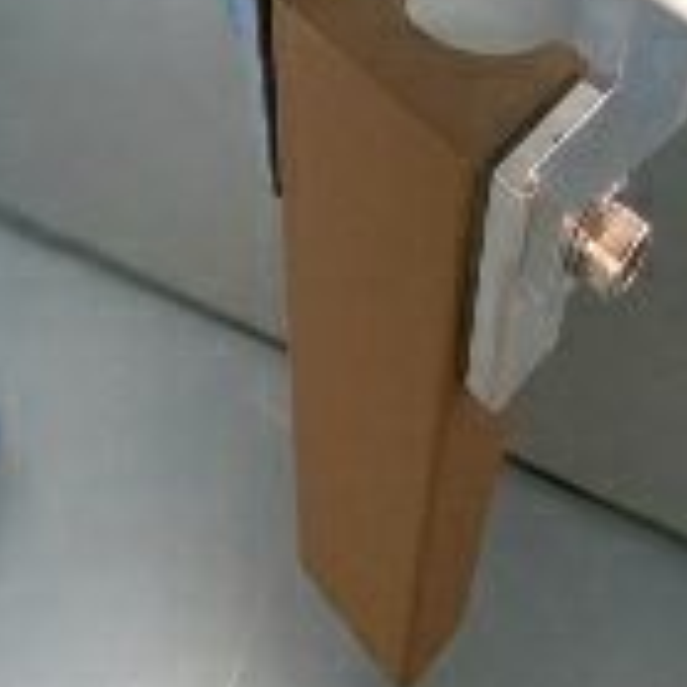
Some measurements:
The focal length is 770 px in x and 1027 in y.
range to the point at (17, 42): 42.8cm
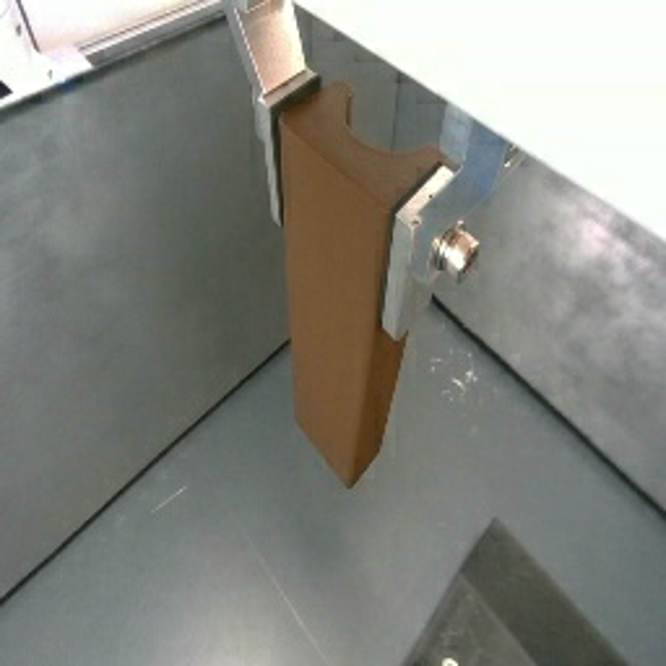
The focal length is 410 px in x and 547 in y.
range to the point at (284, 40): 12.7cm
